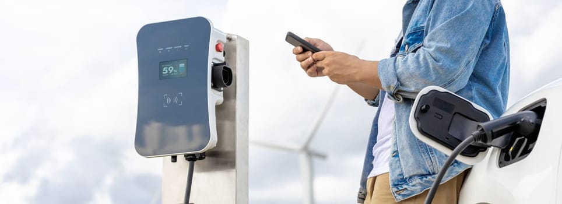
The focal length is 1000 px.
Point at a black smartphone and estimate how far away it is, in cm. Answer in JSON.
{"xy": [300, 42], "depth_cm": 345.7}
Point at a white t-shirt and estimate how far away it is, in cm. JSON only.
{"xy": [383, 139], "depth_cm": 338.8}
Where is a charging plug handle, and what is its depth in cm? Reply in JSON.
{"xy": [508, 126], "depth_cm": 275.4}
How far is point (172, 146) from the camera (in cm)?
369.9
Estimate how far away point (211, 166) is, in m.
3.788
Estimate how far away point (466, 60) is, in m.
3.129
